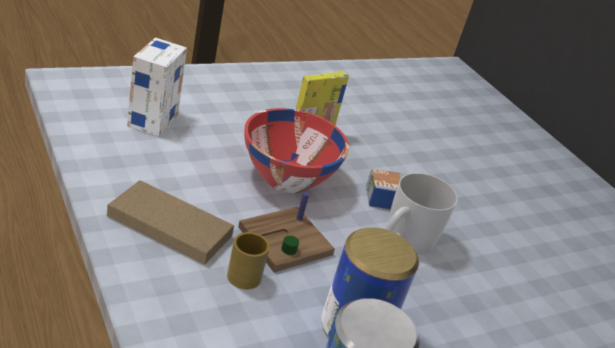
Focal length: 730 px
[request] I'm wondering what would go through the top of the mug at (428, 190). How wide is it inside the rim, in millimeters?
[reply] 70
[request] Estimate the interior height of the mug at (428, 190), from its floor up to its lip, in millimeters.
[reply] 71
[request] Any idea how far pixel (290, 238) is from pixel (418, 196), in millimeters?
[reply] 189
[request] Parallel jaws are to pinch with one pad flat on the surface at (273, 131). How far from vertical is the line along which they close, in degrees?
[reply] 63
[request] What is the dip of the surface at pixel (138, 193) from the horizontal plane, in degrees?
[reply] 0
